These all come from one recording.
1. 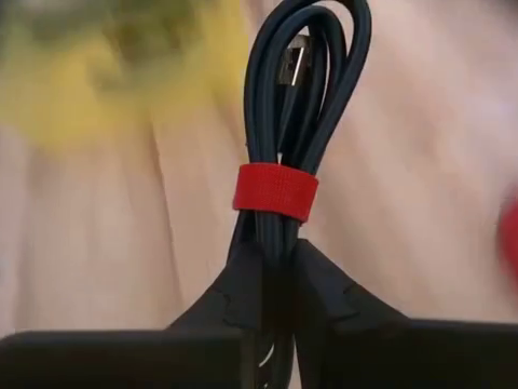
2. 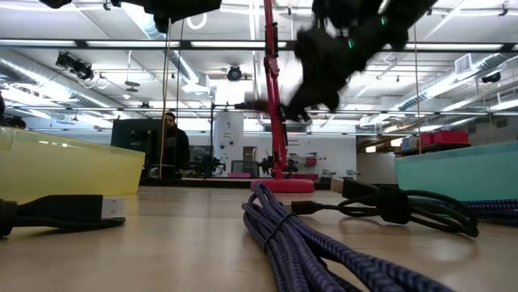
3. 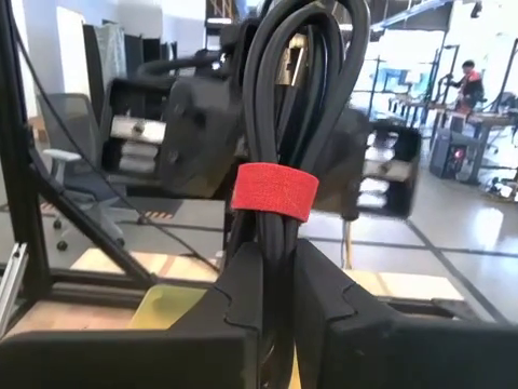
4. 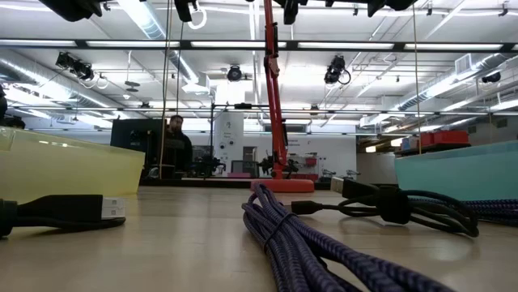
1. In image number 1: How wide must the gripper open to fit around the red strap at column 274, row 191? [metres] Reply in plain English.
Roughly 0.013m.
